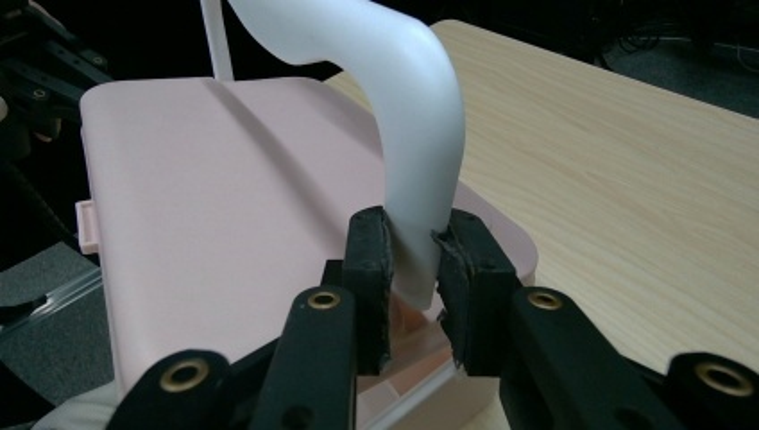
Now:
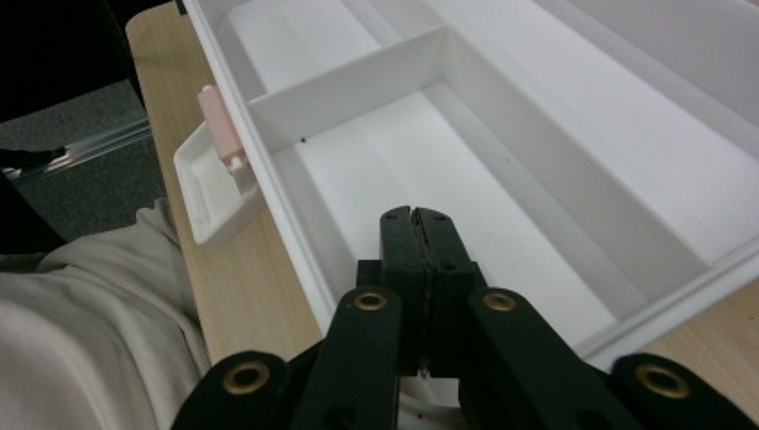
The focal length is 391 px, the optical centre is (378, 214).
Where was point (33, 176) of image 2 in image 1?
[14, 329]
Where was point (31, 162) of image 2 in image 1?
[12, 316]
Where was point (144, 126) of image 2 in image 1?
hidden
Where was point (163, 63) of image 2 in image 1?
hidden
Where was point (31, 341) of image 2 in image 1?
out of view
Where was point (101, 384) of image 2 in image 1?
out of view
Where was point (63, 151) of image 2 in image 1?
[45, 299]
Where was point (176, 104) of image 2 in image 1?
hidden
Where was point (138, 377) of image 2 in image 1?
out of view
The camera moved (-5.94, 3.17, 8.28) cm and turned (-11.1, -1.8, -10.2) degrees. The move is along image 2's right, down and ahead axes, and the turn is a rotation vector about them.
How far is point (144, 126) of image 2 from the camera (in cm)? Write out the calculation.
In image 1: hidden, so can't triangulate
Estimated depth ~ 123.1 cm
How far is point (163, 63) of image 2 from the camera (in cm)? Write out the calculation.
In image 1: hidden, so can't triangulate
Estimated depth ~ 35.0 cm
